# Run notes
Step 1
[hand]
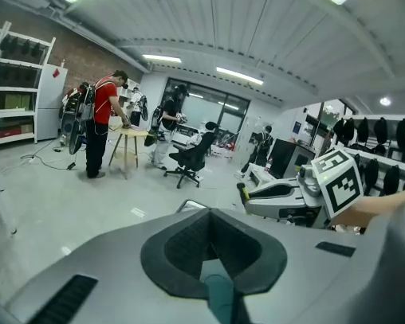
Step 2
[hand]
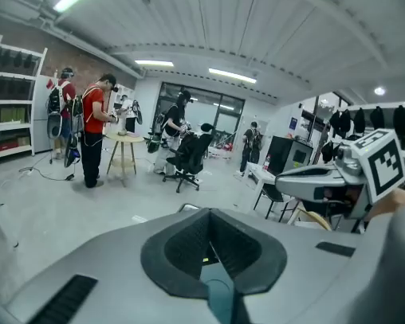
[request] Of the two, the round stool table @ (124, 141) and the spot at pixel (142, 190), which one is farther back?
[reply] spot at pixel (142, 190)
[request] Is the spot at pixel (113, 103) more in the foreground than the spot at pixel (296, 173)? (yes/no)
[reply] no
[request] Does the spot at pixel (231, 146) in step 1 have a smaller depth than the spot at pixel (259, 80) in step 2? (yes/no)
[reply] no
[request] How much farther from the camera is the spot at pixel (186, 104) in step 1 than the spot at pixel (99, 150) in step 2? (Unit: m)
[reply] 3.1
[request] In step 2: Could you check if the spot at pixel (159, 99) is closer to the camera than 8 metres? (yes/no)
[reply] yes
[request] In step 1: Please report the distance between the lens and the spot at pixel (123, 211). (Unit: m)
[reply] 1.1
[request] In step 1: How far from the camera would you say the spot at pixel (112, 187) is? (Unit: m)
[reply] 1.4
